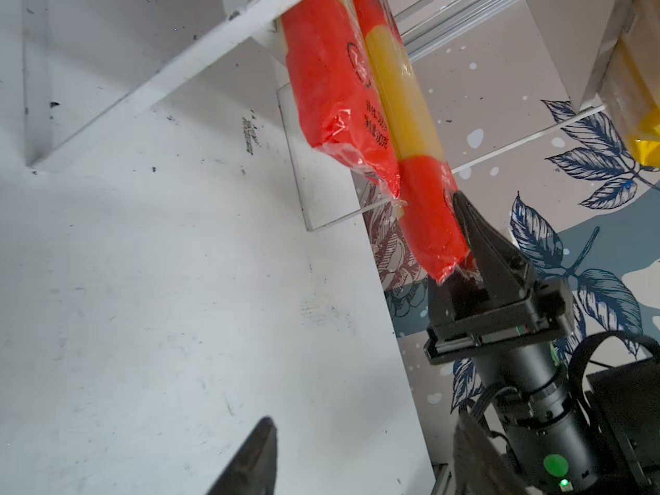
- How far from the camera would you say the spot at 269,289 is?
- 14.2 inches
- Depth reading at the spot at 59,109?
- 9.4 inches
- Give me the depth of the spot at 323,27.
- 5.9 inches
